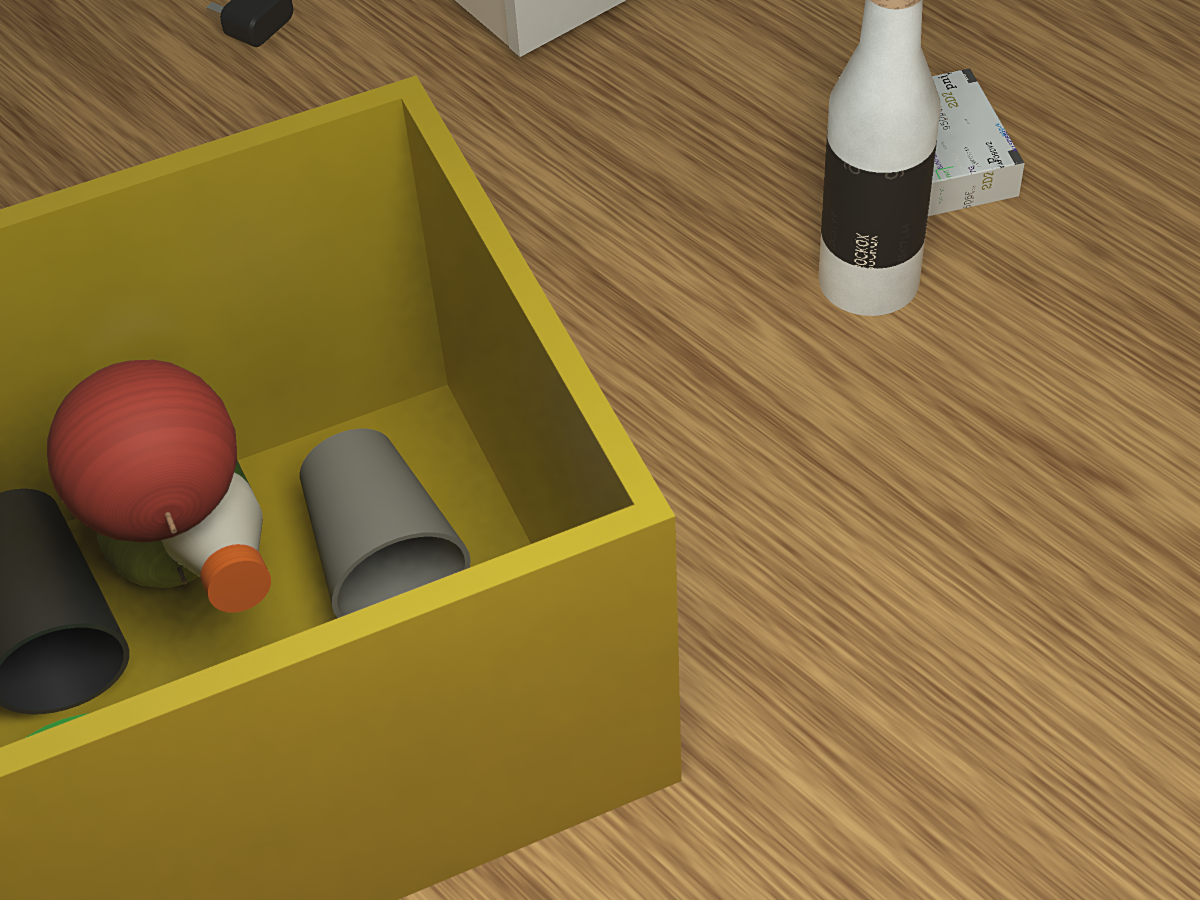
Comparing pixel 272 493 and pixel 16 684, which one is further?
pixel 272 493

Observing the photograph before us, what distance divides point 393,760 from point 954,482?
38.4 cm

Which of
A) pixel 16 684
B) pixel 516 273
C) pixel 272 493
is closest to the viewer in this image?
pixel 516 273

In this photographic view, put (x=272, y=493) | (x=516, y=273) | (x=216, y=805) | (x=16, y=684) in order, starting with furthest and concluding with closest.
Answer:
(x=272, y=493)
(x=16, y=684)
(x=516, y=273)
(x=216, y=805)

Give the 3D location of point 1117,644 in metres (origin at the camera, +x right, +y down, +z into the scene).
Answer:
(0.265, 0.100, 1.016)

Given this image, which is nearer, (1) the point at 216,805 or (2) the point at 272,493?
(1) the point at 216,805

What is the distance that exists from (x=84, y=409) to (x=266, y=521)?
8.97 inches

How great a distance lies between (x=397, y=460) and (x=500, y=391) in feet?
0.25

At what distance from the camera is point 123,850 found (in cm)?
81.6

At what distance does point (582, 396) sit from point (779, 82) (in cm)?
51.0

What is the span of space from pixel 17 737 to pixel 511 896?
27.0 centimetres

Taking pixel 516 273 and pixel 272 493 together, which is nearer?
pixel 516 273

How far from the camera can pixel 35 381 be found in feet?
3.30

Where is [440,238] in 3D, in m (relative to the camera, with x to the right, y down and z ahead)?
(-0.081, -0.107, 1.003)

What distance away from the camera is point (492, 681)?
0.84 meters

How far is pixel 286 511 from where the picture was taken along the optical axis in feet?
3.57

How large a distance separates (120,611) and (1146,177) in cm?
66.6

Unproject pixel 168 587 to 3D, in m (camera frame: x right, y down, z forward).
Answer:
(-0.231, 0.073, 1.061)

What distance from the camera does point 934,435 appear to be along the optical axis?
110.6cm

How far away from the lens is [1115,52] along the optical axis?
1.30m

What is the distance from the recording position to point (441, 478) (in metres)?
1.10

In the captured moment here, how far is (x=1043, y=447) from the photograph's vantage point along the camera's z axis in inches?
43.19

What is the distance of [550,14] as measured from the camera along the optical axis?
1.29m
